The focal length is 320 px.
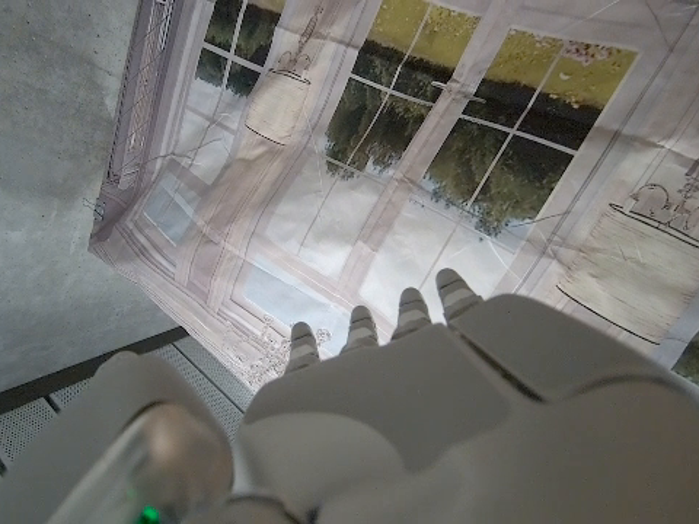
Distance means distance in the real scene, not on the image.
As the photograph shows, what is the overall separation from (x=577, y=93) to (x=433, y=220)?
0.219 metres

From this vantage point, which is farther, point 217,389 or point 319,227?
point 217,389

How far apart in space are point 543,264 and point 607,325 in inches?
3.55

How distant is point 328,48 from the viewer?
0.563m

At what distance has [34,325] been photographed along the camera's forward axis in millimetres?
937

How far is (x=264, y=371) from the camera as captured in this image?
618 millimetres

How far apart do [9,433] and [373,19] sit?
1.449 metres

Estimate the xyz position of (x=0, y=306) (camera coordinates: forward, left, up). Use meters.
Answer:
(0.813, 1.017, -0.119)

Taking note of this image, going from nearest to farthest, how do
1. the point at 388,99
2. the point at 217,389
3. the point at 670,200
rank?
1. the point at 670,200
2. the point at 388,99
3. the point at 217,389

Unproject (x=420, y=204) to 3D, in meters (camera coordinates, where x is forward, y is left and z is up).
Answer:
(0.482, -0.096, 0.075)

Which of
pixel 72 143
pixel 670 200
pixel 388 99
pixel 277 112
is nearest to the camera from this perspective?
pixel 670 200

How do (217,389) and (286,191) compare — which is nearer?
(286,191)

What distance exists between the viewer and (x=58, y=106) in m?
0.721

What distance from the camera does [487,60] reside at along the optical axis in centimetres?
50.0

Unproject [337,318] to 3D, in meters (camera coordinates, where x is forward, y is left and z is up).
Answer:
(0.546, 0.025, -0.087)

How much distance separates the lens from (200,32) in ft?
2.178

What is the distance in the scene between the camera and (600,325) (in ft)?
1.390

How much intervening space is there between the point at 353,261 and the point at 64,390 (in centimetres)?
129.9

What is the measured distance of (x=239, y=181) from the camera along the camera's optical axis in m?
0.615

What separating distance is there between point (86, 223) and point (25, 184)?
21.4 cm

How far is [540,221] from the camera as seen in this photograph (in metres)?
0.444

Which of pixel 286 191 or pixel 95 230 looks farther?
pixel 95 230

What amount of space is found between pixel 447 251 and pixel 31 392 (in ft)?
4.737
